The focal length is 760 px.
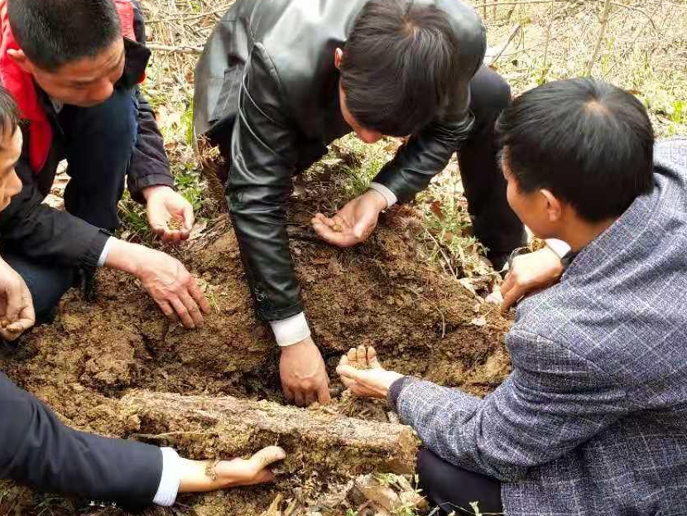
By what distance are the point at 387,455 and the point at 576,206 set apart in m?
0.96

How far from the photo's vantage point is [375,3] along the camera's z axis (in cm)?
243

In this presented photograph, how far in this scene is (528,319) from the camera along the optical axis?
214 cm

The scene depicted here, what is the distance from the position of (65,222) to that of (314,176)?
3.56ft

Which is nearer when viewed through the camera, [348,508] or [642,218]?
[642,218]

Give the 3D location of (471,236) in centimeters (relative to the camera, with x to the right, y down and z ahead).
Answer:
(67, -11, 401)

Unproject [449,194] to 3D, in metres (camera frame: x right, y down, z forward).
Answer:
(0.60, -0.37, 4.39)

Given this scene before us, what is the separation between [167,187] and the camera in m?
3.38

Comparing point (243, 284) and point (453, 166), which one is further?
point (453, 166)

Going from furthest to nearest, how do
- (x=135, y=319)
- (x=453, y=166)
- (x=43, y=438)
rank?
(x=453, y=166) > (x=135, y=319) > (x=43, y=438)

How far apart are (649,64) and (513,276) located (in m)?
3.78

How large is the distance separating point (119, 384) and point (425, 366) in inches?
48.2

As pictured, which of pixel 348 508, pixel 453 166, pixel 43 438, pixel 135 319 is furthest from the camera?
pixel 453 166

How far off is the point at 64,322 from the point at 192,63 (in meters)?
2.97

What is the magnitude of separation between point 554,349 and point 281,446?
91 cm

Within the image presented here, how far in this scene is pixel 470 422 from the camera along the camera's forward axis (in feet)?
7.86

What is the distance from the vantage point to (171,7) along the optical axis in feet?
18.3

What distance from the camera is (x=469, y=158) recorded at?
3640 mm

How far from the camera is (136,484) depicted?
2227 mm

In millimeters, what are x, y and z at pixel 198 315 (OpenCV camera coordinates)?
(-561, 223, 2893)

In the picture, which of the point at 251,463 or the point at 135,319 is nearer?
the point at 251,463

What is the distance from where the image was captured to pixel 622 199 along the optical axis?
2.09 metres

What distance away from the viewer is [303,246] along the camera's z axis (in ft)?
10.1
